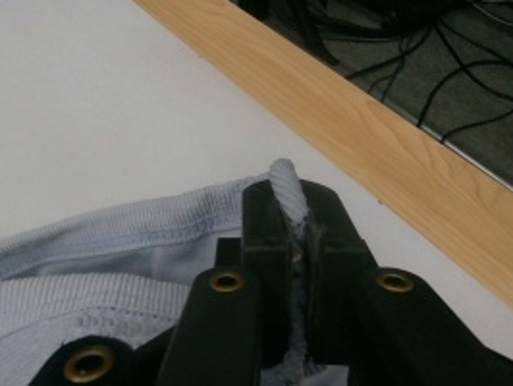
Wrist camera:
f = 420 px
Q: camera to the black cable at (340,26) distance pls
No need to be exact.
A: I'd estimate 59 in.
